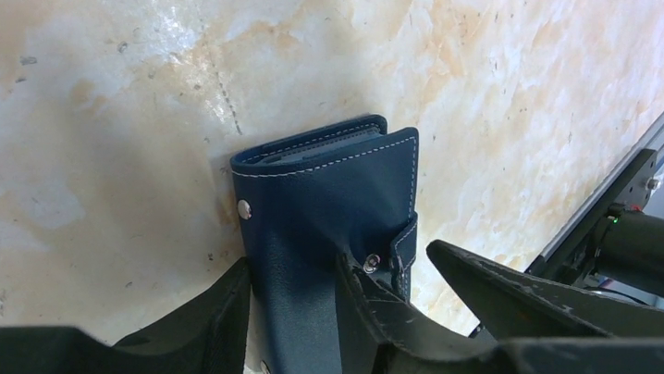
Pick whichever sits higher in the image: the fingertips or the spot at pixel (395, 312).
the fingertips
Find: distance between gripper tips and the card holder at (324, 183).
3.3 cm
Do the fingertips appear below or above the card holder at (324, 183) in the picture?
below
